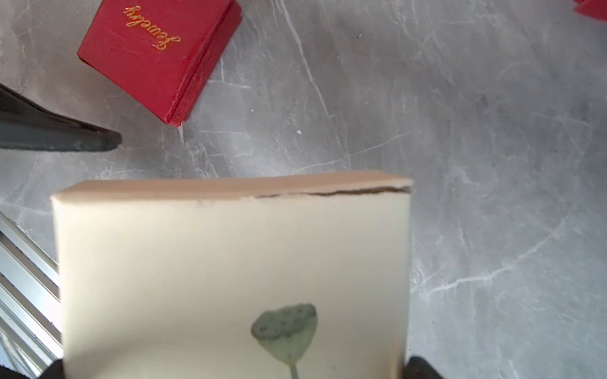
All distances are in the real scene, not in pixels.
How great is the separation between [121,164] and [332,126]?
0.16 m

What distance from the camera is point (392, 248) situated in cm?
9.7

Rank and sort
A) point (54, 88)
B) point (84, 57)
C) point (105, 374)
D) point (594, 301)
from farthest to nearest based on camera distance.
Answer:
point (54, 88)
point (594, 301)
point (84, 57)
point (105, 374)

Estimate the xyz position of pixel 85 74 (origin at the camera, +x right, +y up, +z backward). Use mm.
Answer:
(-175, 86, -269)

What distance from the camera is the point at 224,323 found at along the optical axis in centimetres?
8.9

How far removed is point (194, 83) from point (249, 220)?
6.85 inches

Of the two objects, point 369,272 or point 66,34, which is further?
point 66,34

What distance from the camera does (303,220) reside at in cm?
9.0

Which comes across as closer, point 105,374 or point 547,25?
point 105,374

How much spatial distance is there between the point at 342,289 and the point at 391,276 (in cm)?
1.3

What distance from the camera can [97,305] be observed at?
0.267ft

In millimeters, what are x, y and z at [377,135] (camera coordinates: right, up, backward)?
(46, 34, -253)

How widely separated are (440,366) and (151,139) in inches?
9.69

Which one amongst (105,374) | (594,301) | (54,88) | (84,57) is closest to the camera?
(105,374)

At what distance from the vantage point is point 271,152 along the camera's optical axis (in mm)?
261

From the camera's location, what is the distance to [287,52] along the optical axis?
25.3 centimetres

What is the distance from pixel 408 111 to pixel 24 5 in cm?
31.3

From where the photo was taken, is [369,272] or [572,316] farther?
[572,316]

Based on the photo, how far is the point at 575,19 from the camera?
0.781 ft

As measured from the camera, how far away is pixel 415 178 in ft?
0.83

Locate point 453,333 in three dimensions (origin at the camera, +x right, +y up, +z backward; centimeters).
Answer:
(9.1, -8.4, -26.0)

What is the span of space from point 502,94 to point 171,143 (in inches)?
8.61

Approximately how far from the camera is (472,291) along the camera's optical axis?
257mm
